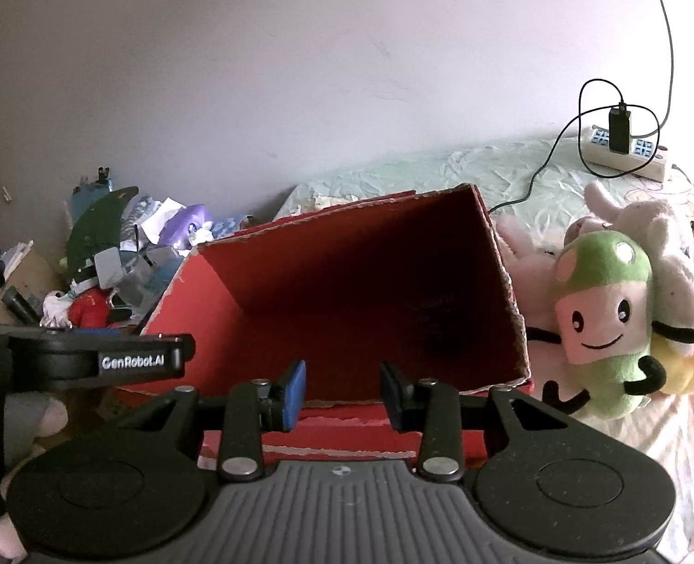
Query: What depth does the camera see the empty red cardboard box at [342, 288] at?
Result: ~363 mm.
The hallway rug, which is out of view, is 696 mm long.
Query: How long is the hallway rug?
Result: The hallway rug is 696 mm long.
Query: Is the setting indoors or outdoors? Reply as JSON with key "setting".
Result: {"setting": "indoors"}
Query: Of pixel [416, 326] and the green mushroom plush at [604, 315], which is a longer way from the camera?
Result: Pixel [416, 326].
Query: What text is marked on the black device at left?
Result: GenRobot.AI
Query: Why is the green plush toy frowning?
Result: It's smiling, not frowning.
